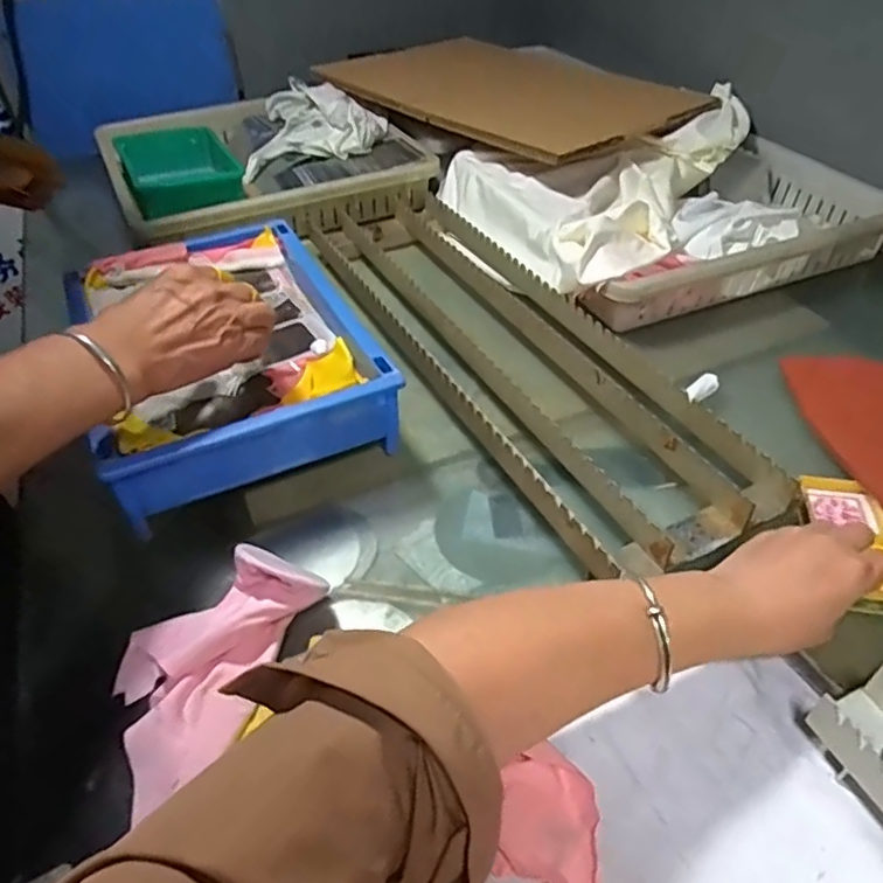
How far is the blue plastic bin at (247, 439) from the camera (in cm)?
58.5
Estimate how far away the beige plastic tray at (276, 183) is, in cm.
95.3
